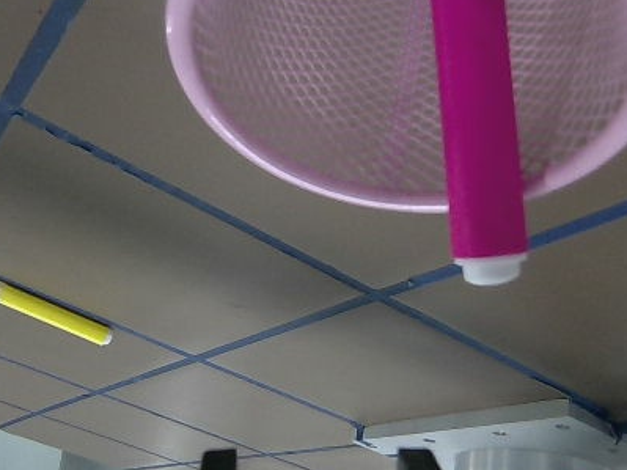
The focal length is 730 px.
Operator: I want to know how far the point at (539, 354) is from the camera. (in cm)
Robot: 48.6 cm
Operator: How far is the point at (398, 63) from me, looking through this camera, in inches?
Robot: 7.4 in
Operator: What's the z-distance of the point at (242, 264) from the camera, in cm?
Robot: 45.1 cm
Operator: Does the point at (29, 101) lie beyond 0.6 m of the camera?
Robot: no
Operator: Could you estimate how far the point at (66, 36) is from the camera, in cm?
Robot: 29.3 cm
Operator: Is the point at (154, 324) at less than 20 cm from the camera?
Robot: no
